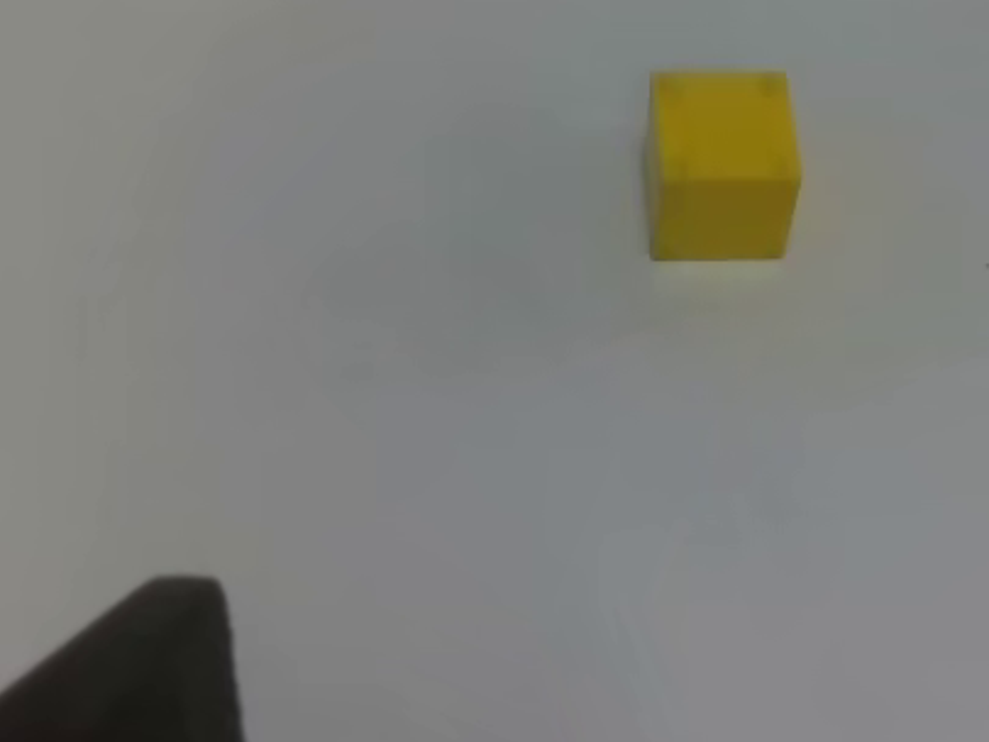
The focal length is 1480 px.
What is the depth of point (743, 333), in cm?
42.8
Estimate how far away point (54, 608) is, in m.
0.363
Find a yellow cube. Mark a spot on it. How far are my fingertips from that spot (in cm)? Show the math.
Where the fingertips would meet: pixel (742, 624), depth: about 12.4 cm
Yellow cube: pixel (724, 167), depth: about 41.1 cm
Forward = object depth - fingertip depth = 41.1 - 12.4 = 28.7 cm
Right of the fingertips: about 0.3 cm
Down from the fingertips: about -5.7 cm
Distance = sqrt(forward^2 + right^2 + down^2) = sqrt(28.7^2 + 0.3^2 + (-5.7)^2) = 29.3 cm
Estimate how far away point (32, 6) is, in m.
0.484
